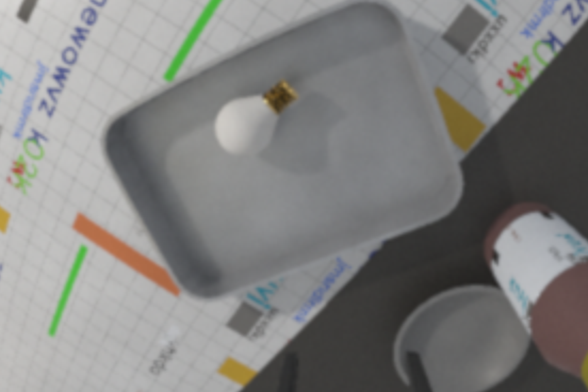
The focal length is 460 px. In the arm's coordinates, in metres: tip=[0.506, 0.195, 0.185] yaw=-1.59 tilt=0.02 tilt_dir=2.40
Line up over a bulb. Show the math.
Bulb: pixel (252, 120)
Spot straight below the gripper: (343, 198)
Offset right in the image: about -0.039 m
Offset up in the image: about 0.043 m
Image right, in the arm's axes = (cos(yaw), sin(yaw)) = (cos(-1.59), sin(-1.59)) = (-0.019, -1.000)
Image up, in the arm's axes = (-sin(yaw), cos(yaw)) = (1.000, -0.019)
Move = offset right * image right + offset up * image up = -0.039 * (-0.019, -1.000) + 0.043 * (1.000, -0.019) = (0.044, 0.038) m
Goal = tip + move = (0.506, 0.195) + (0.044, 0.038) = (0.550, 0.233) m
Length of the move = sqrt(0.044^2 + 0.038^2) = 0.058 m
Already lined up (within 0.02 m)? 0.058 >= 0.02, so no
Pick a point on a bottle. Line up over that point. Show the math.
Bottle: pixel (574, 303)
Spot straight below the gripper: (343, 198)
Offset right in the image: about 0.086 m
Offset up in the image: about -0.010 m
Image right, in the arm's axes = (cos(yaw), sin(yaw)) = (cos(-1.59), sin(-1.59)) = (-0.019, -1.000)
Image up, in the arm's axes = (-sin(yaw), cos(yaw)) = (1.000, -0.019)
Move = offset right * image right + offset up * image up = 0.086 * (-0.019, -1.000) + (-0.010) * (1.000, -0.019) = (-0.012, -0.086) m
Goal = tip + move = (0.506, 0.195) + (-0.012, -0.086) = (0.494, 0.109) m
Length of the move = sqrt((-0.012)^2 + (-0.086)^2) = 0.087 m
Already lined up (within 0.02 m)? 0.087 >= 0.02, so no
